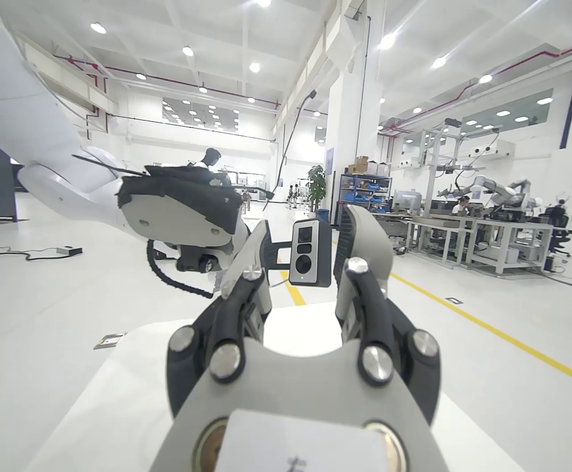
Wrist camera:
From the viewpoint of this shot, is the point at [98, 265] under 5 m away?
Yes
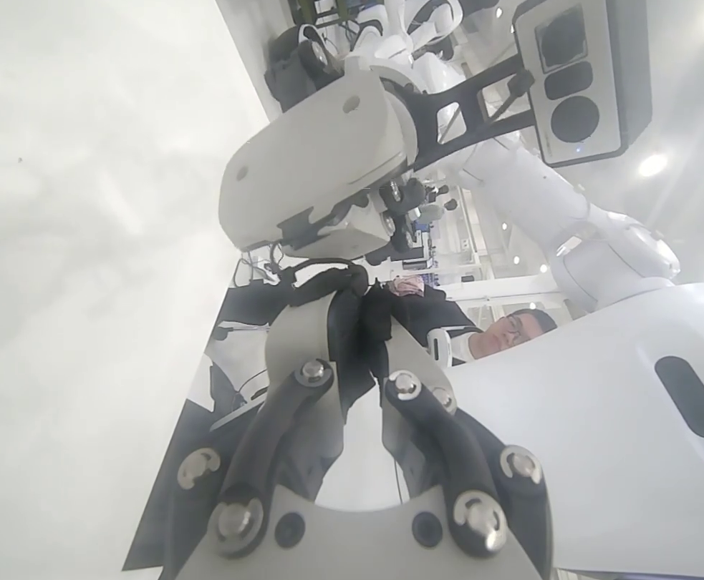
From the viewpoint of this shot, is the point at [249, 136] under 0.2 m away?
No
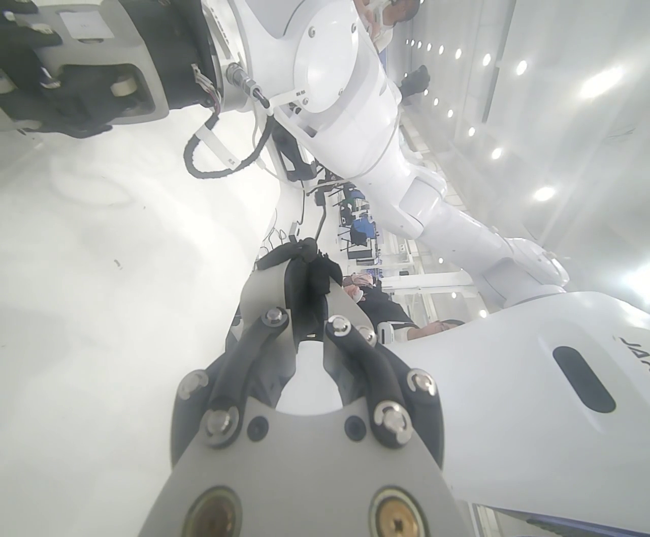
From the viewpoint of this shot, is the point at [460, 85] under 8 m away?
Yes
